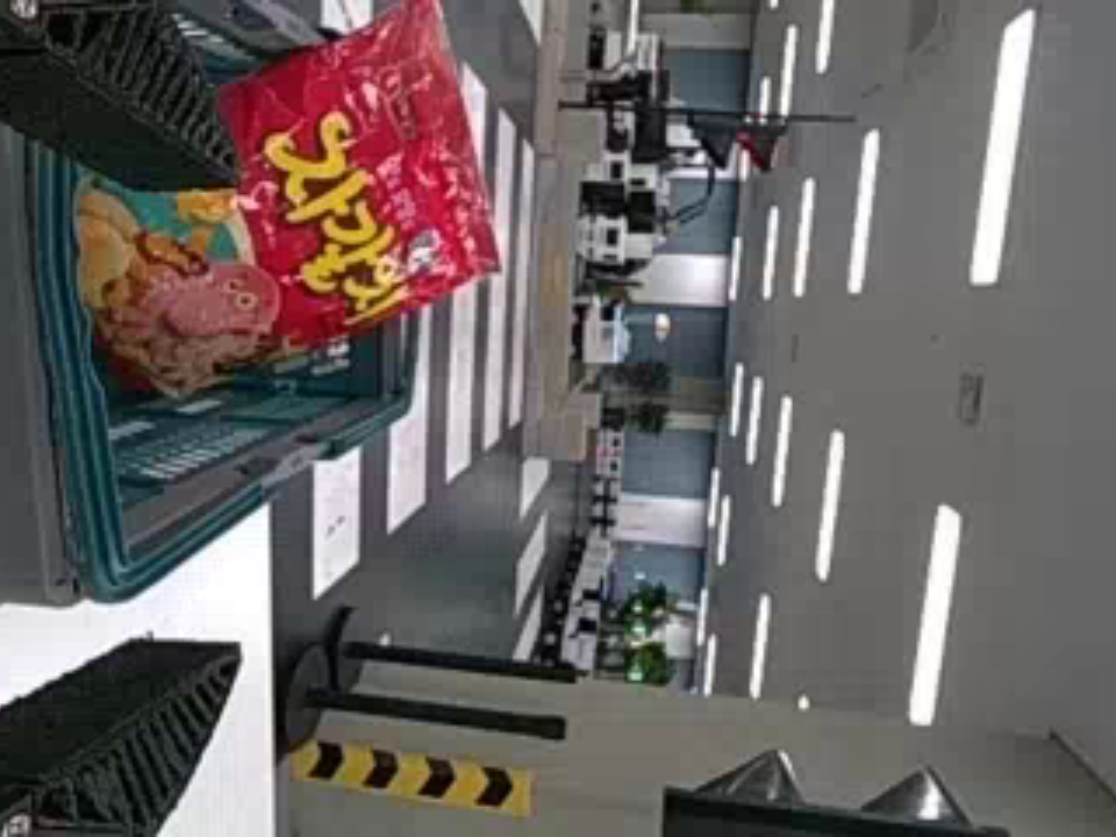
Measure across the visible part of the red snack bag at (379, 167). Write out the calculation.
True size ≈ 12.6 cm
Edges: (238, 205), (471, 144)
Apparent size = √((471 − 238)² + (205 − 144)²) = 241 px
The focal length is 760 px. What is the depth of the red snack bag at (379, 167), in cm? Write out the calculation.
Depth = focal length × true size / apparent size = 760 × 12.6 / 241 = 39.7 cm
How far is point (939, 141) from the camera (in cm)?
456.1
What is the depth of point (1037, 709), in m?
2.96
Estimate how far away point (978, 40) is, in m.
4.11
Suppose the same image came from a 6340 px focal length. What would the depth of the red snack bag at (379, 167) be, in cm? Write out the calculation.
Depth = focal length × true size / apparent size = 6340 × 12.6 / 241 = 331.5 cm
